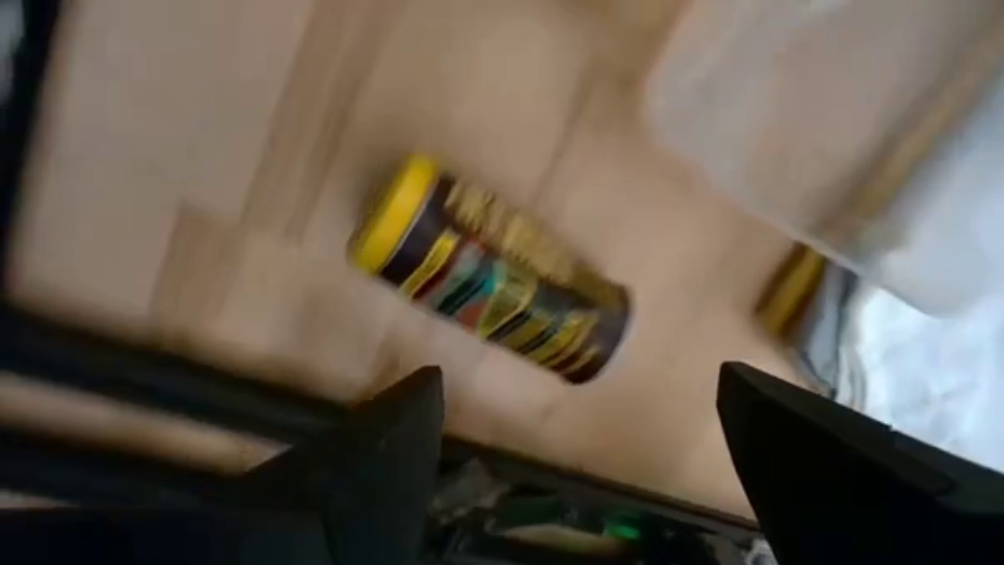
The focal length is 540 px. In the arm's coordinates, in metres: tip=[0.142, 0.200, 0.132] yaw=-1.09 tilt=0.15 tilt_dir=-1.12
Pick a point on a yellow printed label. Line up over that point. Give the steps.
Yellow printed label: pixel (445, 242)
Where the gripper would land: (520, 257)
Offset right in the picture ≈ -0.027 m
Offset up in the picture ≈ 0.009 m
Picture right, in the arm's axes = (cos(yaw), sin(yaw)) = (cos(-1.09), sin(-1.09)) = (0.462, -0.887)
Picture up, in the arm's axes = (-sin(yaw), cos(yaw)) = (0.887, 0.462)
Move = offset right × picture right + offset up × picture up = -0.027 × (0.462, -0.887) + 0.009 × (0.887, 0.462) = (-0.004, 0.028) m
Target = tip + move = (0.142, 0.200) + (-0.004, 0.028) = (0.138, 0.228) m
Distance to move = √((-0.004)² + 0.028²) = 0.028 m
Lined up to begin with (within 0.02 m)? 0.028 ≥ 0.02, so no
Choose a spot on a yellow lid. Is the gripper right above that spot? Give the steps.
Yellow lid: pixel (378, 239)
Where the gripper would land: (520, 257)
Offset right in the picture ≈ -0.049 m
Offset up in the picture ≈ 0.011 m
Picture right, in the arm's axes = (cos(yaw), sin(yaw)) = (cos(-1.09), sin(-1.09)) = (0.462, -0.887)
Picture up, in the arm's axes = (-sin(yaw), cos(yaw)) = (0.887, 0.462)
Move = offset right × picture right + offset up × picture up = -0.049 × (0.462, -0.887) + 0.011 × (0.887, 0.462) = (-0.013, 0.049) m
Target = tip + move = (0.142, 0.200) + (-0.013, 0.049) = (0.129, 0.249) m
Distance to move = √((-0.013)² + 0.049²) = 0.051 m
Lined up (within 0.02 m)? 0.051 ≥ 0.02, so no
